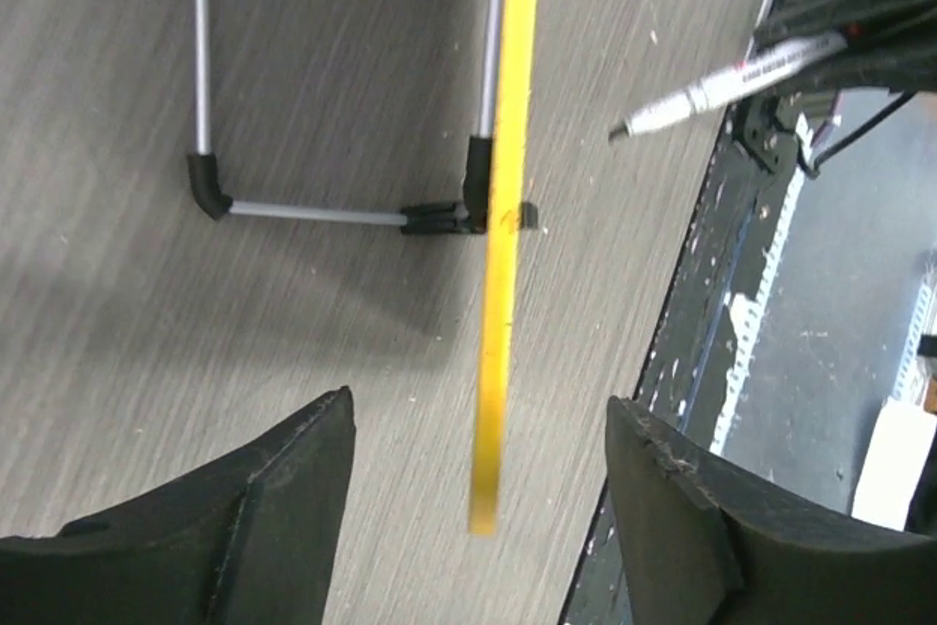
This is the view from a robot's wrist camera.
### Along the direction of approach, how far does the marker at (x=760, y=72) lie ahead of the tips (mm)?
117 mm

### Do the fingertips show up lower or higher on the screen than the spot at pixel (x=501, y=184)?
lower

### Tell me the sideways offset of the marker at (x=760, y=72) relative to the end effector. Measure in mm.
right: 92 mm

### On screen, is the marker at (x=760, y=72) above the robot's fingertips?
yes

